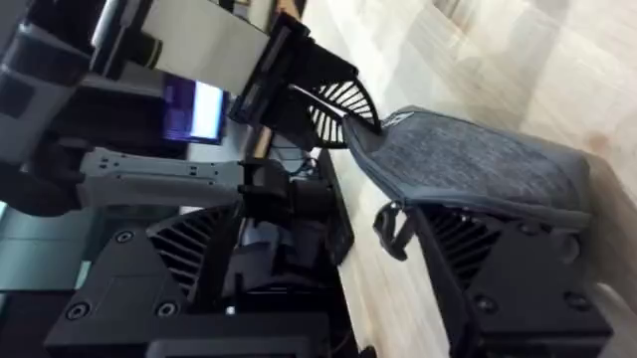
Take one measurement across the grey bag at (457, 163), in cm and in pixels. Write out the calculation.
True size ≈ 16.0 cm
Opposite edges: (349, 146), (587, 184)
Size in pixels = √((587 − 349)² + (184 − 146)²) = 241 px
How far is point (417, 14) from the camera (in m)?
0.411
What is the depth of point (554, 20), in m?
0.248
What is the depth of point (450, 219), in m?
0.154
